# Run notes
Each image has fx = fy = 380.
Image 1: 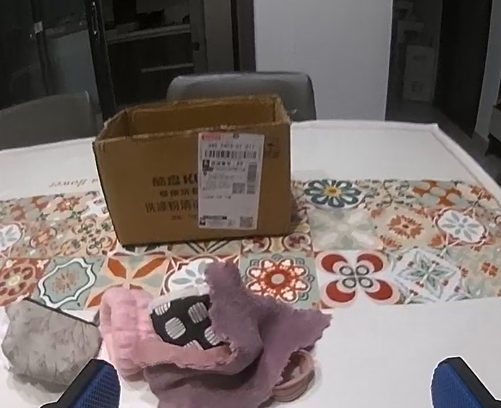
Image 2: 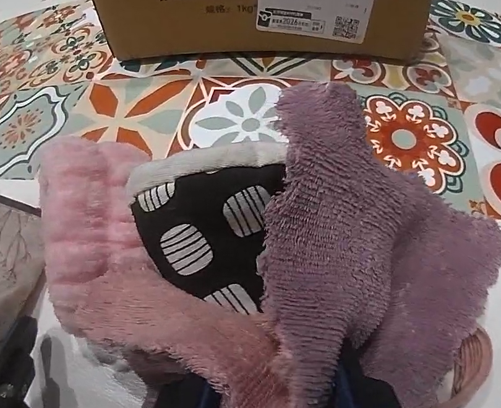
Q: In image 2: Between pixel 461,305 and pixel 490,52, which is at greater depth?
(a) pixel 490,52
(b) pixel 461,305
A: (a)
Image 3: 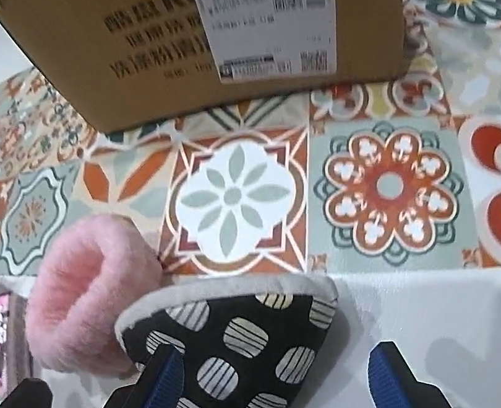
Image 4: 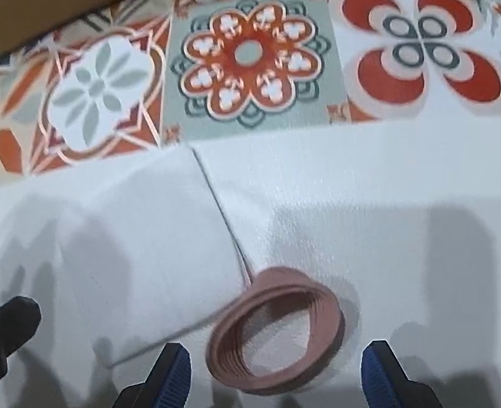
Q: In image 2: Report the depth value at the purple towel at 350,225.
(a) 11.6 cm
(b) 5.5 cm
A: (a)
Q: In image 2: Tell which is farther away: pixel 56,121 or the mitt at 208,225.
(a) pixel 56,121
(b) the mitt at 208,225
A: (a)
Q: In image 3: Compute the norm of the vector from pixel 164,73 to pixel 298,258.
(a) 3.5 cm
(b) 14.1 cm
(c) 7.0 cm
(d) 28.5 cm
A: (b)
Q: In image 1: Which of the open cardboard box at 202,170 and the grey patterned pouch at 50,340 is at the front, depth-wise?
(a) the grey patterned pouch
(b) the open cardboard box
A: (a)
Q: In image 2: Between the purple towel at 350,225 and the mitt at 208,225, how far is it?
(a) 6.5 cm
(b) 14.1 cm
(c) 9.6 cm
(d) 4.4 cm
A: (d)
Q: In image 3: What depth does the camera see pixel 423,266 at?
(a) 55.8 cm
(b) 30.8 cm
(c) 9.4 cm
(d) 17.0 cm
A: (d)
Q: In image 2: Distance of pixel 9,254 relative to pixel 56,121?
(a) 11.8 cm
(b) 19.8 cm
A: (a)
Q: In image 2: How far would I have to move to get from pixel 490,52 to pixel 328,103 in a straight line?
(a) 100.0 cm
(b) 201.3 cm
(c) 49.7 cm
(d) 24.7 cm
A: (d)
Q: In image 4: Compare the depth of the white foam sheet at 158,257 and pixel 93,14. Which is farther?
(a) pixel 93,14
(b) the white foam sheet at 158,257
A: (a)
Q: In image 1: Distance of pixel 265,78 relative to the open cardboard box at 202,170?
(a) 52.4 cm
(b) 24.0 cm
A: (a)
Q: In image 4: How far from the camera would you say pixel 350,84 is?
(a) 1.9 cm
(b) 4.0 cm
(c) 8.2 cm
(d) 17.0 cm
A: (d)
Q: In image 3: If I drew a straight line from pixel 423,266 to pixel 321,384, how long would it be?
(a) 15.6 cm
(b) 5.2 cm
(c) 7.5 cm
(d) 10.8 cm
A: (c)
